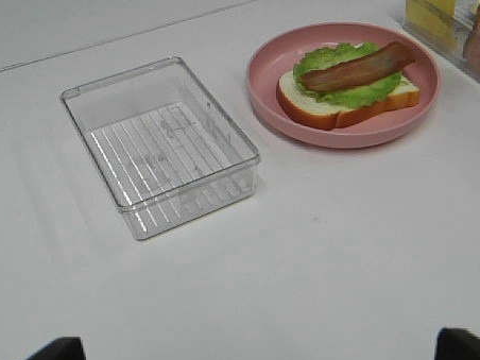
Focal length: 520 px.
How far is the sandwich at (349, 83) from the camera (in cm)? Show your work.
Physical size ≈ 13.5 cm
Opposite edges: (278, 100), (400, 71)
Size in the image = √((400 - 278)² + (100 - 71)²) = 125 px
Distance from the camera = focal length · physical size / size in the image = 520 · 13.5 / 125 = 56.2 cm
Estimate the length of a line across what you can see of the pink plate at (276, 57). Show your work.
Physical size ≈ 20.4 cm
Opposite edges: (249, 85), (439, 85)
Size in the image = 439 - 249 = 190 px
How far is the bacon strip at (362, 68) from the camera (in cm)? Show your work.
Physical size ≈ 12.5 cm
Opposite edges: (308, 88), (411, 51)
Size in the image = √((411 - 308)² + (88 - 51)²) = 109 px
Distance from the camera = focal length · physical size / size in the image = 520 · 12.5 / 109 = 59.6 cm
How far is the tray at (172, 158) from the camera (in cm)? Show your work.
Physical size ≈ 13.8 cm
Opposite edges: (100, 172), (222, 109)
Size in the image = √((222 - 100)² + (172 - 109)²) = 137 px
Distance from the camera = focal length · physical size / size in the image = 520 · 13.8 / 137 = 52.4 cm
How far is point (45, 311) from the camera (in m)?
0.421
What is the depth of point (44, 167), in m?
0.532
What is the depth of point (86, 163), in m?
0.534
